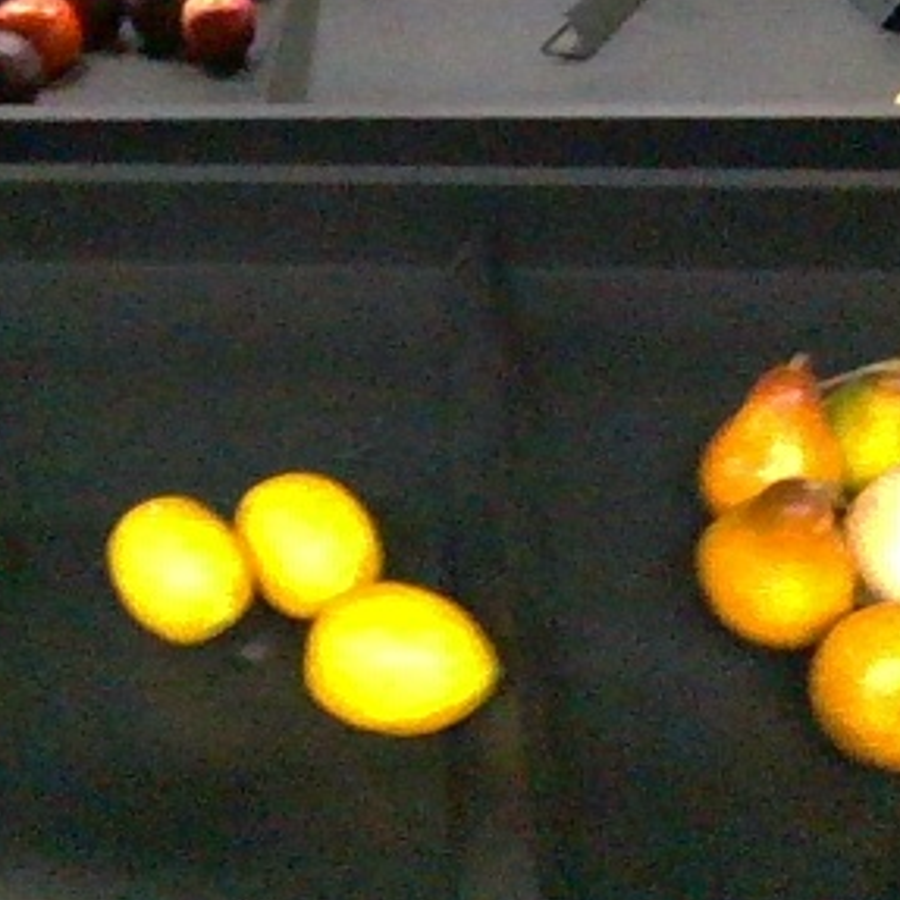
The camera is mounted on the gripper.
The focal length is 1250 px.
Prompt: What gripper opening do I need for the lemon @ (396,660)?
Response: 8.0 centimetres

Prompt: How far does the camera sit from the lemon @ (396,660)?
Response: 55.9 centimetres

